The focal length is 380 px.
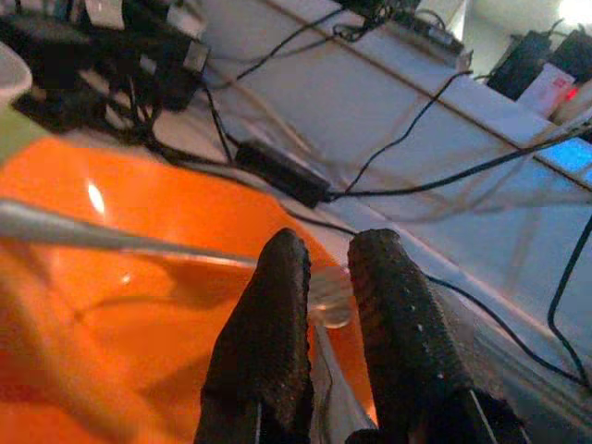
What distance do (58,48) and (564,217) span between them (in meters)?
0.529

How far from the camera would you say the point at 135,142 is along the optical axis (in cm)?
38.5

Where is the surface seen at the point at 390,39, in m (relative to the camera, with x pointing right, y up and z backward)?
(0.109, 0.217, -0.439)

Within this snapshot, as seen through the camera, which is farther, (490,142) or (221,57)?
(221,57)

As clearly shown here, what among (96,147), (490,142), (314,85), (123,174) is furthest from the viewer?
(314,85)

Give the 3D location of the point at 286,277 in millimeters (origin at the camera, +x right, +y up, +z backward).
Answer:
(-3, -12, -79)

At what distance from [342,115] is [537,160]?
23.3 centimetres

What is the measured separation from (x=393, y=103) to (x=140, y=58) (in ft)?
1.062

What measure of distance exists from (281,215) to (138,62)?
1.142 ft

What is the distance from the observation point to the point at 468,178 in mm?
442

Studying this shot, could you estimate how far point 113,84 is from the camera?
0.456 m

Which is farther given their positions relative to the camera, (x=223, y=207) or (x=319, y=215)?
(x=319, y=215)

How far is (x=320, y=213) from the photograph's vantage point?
0.489 metres

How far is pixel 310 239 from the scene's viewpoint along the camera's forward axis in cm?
23.9

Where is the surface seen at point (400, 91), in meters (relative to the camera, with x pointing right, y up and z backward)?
(0.124, 0.159, -0.452)

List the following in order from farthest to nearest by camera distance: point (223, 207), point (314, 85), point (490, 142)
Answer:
point (314, 85), point (490, 142), point (223, 207)

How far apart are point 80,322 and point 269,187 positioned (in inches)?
12.92

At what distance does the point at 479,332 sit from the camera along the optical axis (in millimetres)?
425

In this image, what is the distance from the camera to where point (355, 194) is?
490mm

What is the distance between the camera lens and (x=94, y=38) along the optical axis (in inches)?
17.11

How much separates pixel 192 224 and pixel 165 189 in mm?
27

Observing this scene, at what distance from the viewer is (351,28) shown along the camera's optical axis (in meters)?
0.384

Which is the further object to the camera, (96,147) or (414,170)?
(414,170)
